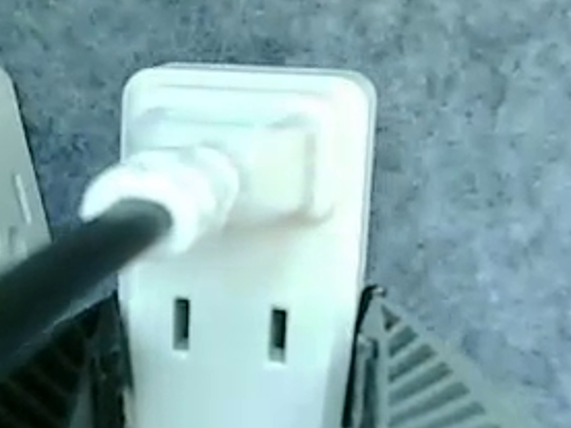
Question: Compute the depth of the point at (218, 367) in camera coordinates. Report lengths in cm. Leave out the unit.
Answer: 12.2

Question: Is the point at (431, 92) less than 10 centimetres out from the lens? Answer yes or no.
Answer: No.

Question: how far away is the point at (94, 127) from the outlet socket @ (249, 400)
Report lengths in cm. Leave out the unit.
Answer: 4.6

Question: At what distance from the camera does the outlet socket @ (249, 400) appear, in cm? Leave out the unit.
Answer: 12.2

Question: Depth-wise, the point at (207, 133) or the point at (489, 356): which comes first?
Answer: point at (207, 133)

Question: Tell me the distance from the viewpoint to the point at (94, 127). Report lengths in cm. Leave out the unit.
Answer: 13.7

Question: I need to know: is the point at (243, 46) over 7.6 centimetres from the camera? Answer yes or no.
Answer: Yes.

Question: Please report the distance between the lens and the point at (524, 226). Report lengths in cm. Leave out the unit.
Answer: 13.6

